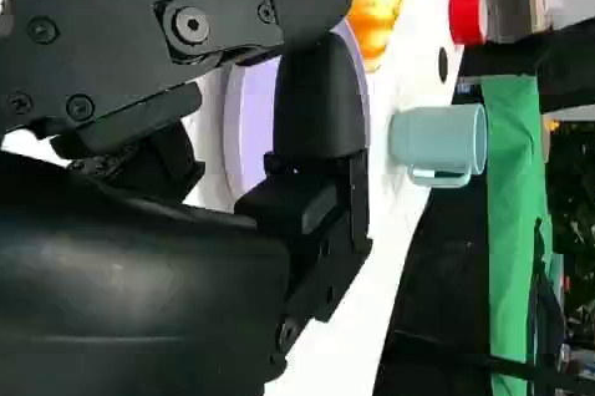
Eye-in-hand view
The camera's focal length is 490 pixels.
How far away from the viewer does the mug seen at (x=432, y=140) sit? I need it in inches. 21.1
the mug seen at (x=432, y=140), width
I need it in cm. 11.1
